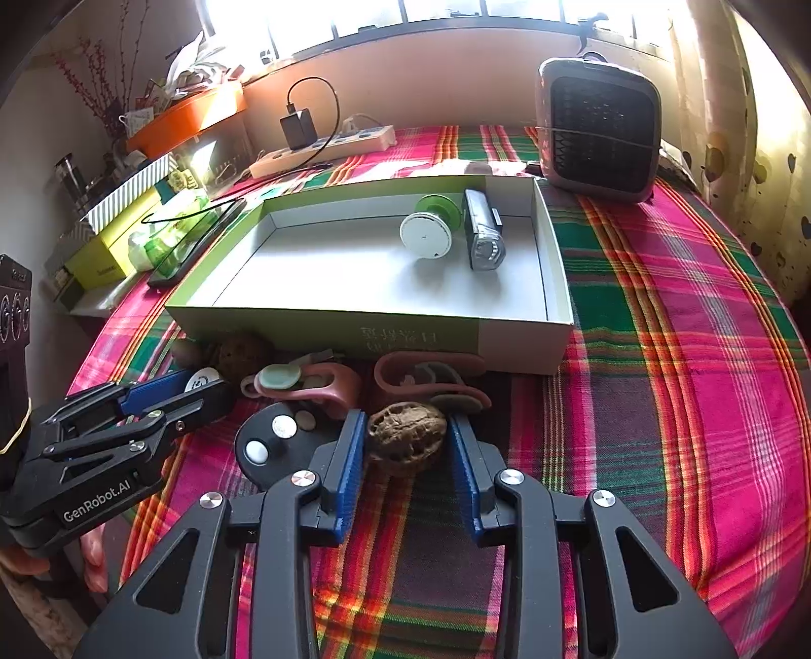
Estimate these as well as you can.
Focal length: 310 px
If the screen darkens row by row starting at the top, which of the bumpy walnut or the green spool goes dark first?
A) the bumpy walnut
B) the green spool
B) the green spool
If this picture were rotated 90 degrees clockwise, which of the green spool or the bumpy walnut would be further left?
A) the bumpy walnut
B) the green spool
A) the bumpy walnut
